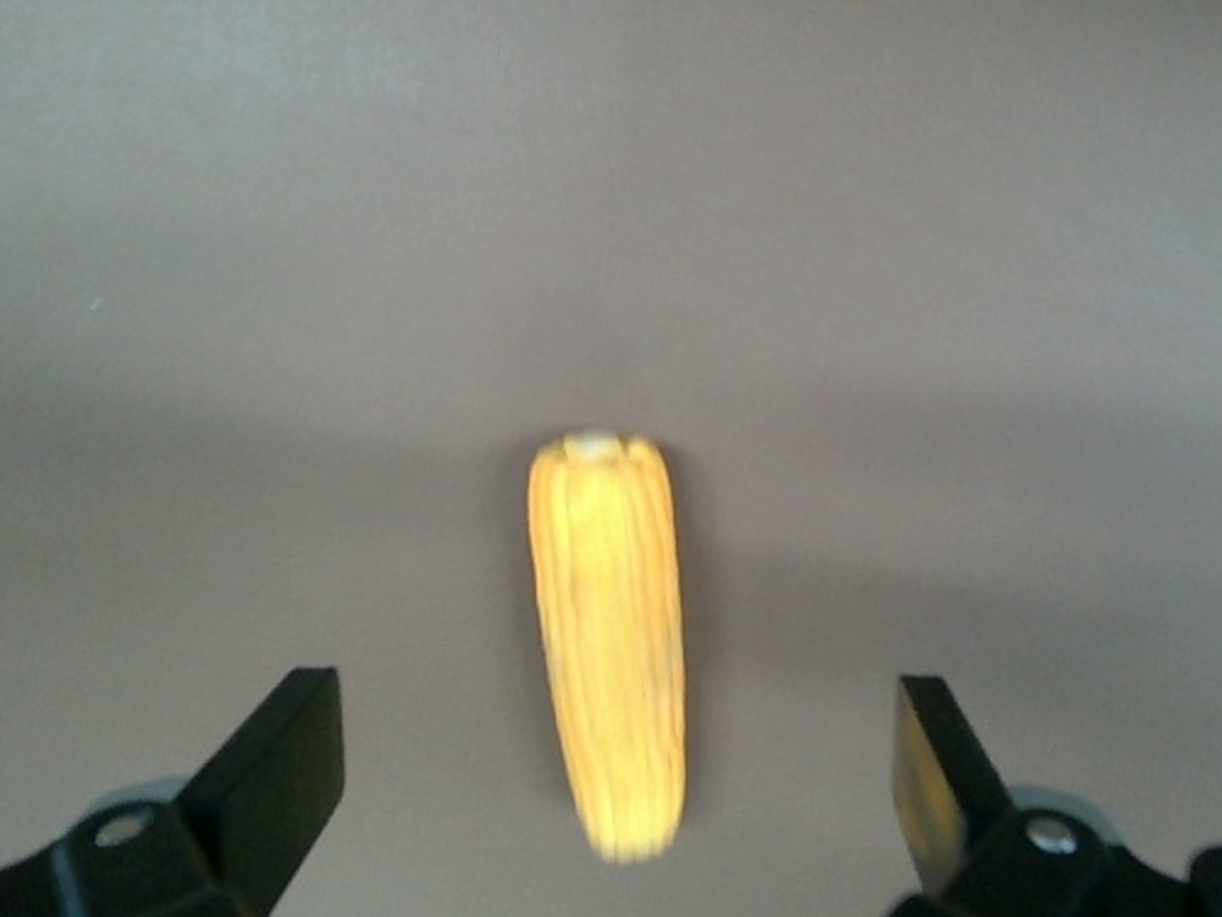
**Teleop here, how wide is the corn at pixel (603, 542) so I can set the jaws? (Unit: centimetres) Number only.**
4.9

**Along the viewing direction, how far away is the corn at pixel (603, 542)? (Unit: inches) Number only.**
12.7

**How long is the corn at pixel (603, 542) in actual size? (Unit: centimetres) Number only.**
16.2

